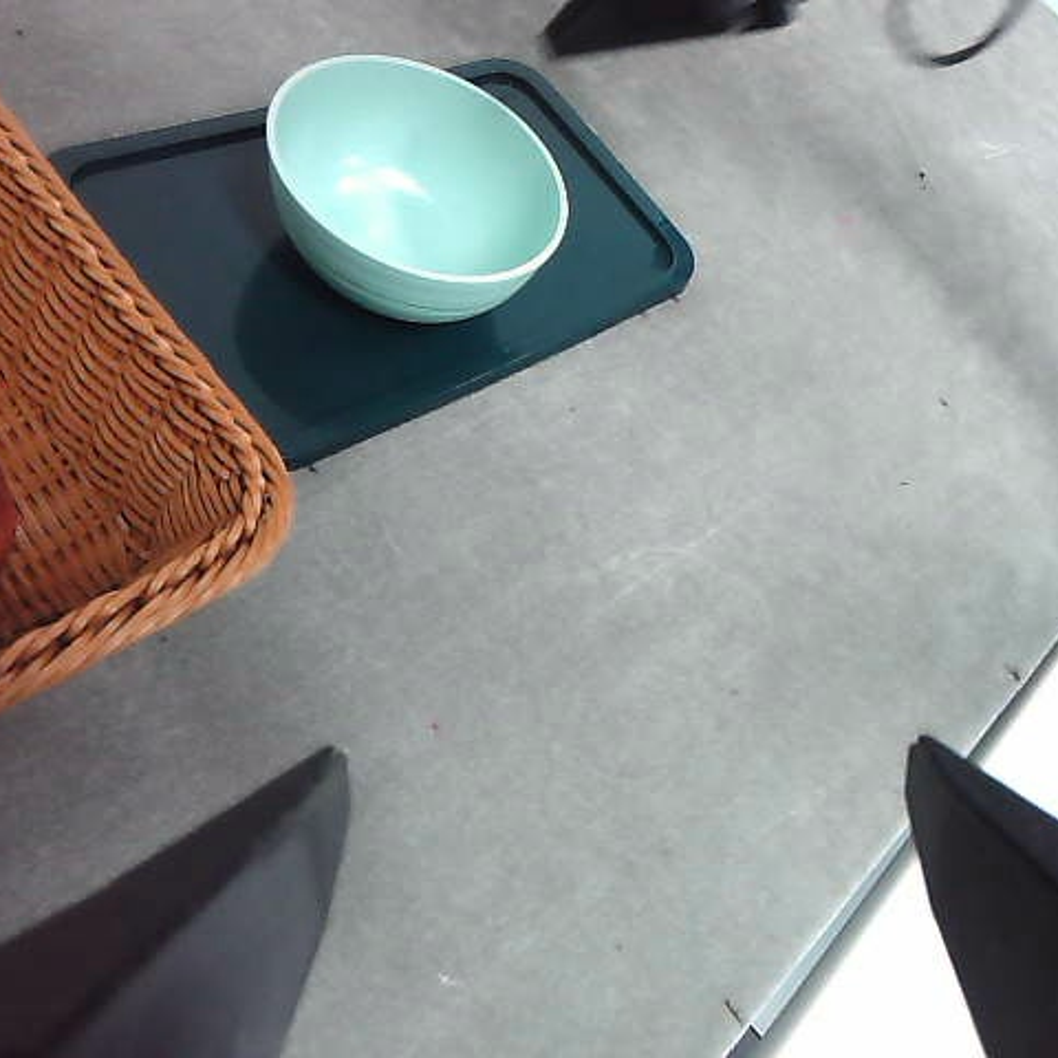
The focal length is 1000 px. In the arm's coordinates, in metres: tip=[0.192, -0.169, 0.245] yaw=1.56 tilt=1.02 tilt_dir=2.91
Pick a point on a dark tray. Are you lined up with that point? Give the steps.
Dark tray: at (333, 373)
Where the gripper would land if lowered vertically: (377, 1054)
Offset right in the picture ~ -0.055 m
Offset up in the picture ~ 0.239 m
Picture right, in the arm's axes = (cos(yaw), sin(yaw)) = (cos(1.56), sin(1.56)) = (0.011, 1.000)
Picture up, in the arm's axes = (-sin(yaw), cos(yaw)) = (-1.000, 0.011)
Move = offset right * picture right + offset up * picture up = -0.055 * (0.011, 1.000) + 0.239 * (-1.000, 0.011) = (-0.240, -0.052) m
New position = tip + move = (0.192, -0.169) + (-0.240, -0.052) = (-0.048, -0.221) m
Length of the move = sqrt((-0.240)**2 + (-0.052)**2) = 0.246 m
Lined up (within 0.02 m)? 0.246 >= 0.02, so no
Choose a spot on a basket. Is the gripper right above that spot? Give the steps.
Basket: at (153, 490)
Where the gripper would land if lowered vertically: (377, 1054)
Offset right in the picture ~ -0.099 m
Offset up in the picture ~ 0.152 m
Picture right, in the arm's axes = (cos(yaw), sin(yaw)) = (cos(1.56), sin(1.56)) = (0.011, 1.000)
Picture up, in the arm's axes = (-sin(yaw), cos(yaw)) = (-1.000, 0.011)
Move = offset right * picture right + offset up * picture up = -0.099 * (0.011, 1.000) + 0.152 * (-1.000, 0.011) = (-0.153, -0.097) m
New position = tip + move = (0.192, -0.169) + (-0.153, -0.097) = (0.039, -0.266) m
Length of the move = sqrt((-0.153)**2 + (-0.097)**2) = 0.181 m
Lined up (within 0.02 m)? 0.181 >= 0.02, so no
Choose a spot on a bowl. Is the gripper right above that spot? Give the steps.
Bowl: at (422, 197)
Where the gripper would land if lowered vertically: (377, 1054)
Offset right in the picture ~ -0.034 m, after correcting for the viewing angle (in raw pixels, the point is right of the landing spot)
Offset up in the picture ~ 0.346 m
Picture right, in the arm's axes = (cos(yaw), sin(yaw)) = (cos(1.56), sin(1.56)) = (0.011, 1.000)
Picture up, in the arm's axes = (-sin(yaw), cos(yaw)) = (-1.000, 0.011)
Move = offset right * picture right + offset up * picture up = -0.034 * (0.011, 1.000) + 0.346 * (-1.000, 0.011) = (-0.346, -0.030) m
New position = tip + move = (0.192, -0.169) + (-0.346, -0.030) = (-0.154, -0.199) m
Length of the move = sqrt((-0.346)**2 + (-0.030)**2) = 0.347 m
Lined up (within 0.02 m)? 0.347 >= 0.02, so no
